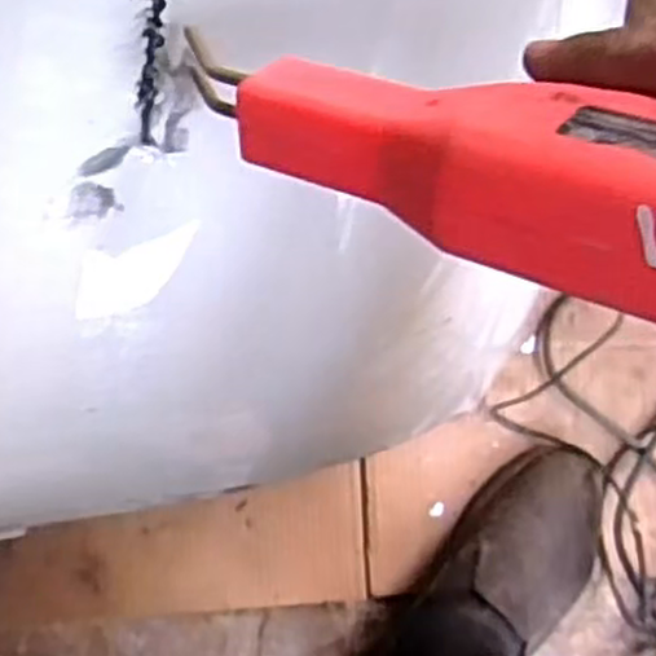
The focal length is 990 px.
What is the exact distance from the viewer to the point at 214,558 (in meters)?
0.724

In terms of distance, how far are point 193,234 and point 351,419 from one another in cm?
17.0

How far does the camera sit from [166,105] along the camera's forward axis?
1.240 feet

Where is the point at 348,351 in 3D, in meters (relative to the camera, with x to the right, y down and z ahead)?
(0.009, 0.011, 0.491)

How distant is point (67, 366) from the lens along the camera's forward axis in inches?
16.23

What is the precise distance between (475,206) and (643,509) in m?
0.598

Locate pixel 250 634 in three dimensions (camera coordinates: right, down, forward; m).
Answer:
(-0.059, 0.229, 0.733)

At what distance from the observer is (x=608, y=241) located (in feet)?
0.827

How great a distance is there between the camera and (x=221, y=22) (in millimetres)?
368

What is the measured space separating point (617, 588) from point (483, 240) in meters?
0.582

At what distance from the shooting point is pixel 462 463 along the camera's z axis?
0.771m

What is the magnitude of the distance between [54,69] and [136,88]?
3.2 centimetres

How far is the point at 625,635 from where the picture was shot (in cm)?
80.1

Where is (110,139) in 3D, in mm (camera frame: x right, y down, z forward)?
(-85, -73, 376)

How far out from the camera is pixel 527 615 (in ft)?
2.355

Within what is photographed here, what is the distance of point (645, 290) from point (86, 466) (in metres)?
0.289

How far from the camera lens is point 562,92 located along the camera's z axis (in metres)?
0.281

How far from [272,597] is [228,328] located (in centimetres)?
35.6
